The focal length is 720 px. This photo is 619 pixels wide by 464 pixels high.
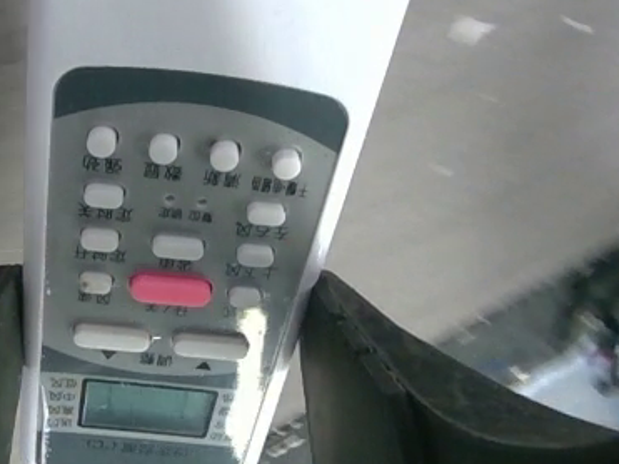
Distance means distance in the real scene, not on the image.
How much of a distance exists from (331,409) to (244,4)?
61 millimetres

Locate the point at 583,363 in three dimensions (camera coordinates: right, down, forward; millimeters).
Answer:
(193, 94, 575)

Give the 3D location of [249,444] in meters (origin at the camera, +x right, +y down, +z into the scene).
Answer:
(-0.013, 0.043, 0.148)

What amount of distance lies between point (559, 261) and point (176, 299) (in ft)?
1.185

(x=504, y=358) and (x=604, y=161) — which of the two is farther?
(x=504, y=358)

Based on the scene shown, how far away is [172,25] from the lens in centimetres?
9.5

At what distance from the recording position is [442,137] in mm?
291

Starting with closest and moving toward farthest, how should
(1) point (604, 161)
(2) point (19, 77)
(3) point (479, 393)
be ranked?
1. (3) point (479, 393)
2. (2) point (19, 77)
3. (1) point (604, 161)

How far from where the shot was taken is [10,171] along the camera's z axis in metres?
0.175

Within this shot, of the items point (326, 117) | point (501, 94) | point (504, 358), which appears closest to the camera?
point (326, 117)

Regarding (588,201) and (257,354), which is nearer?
(257,354)

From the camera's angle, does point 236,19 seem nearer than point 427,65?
Yes

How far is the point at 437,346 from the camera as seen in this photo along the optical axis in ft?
1.368

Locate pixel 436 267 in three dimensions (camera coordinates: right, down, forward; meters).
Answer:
(0.057, 0.016, 0.356)

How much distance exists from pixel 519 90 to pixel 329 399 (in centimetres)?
22.2

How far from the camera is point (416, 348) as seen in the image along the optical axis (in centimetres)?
10.3

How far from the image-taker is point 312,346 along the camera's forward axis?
4.88 inches

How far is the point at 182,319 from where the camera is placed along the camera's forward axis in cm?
12.8

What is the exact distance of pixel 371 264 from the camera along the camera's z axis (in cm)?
31.7

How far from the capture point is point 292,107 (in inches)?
4.16

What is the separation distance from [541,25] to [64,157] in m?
0.226

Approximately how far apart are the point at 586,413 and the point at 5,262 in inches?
22.45
